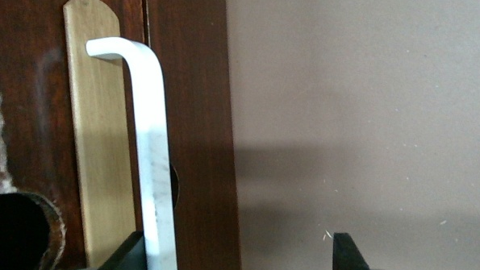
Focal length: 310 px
left-right and up-down from the gripper's centerline to the handle at (154, 176)	1.4 inches left, 1.8 inches up.
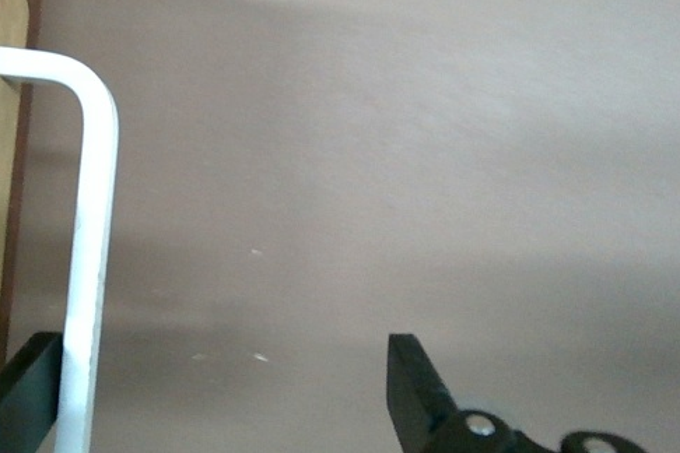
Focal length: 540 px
left-right and up-down from the gripper's centerline to the white bar handle at (90, 221)	1.3 inches left, 1.9 inches up.
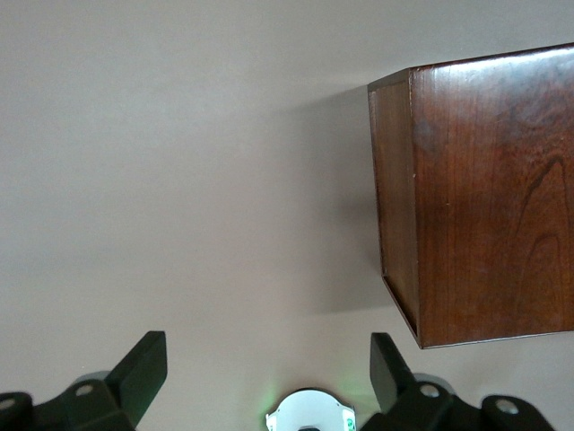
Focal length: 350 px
left-right and up-down from the gripper's centerline to the box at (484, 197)	9.1 inches right, 2.6 inches up.
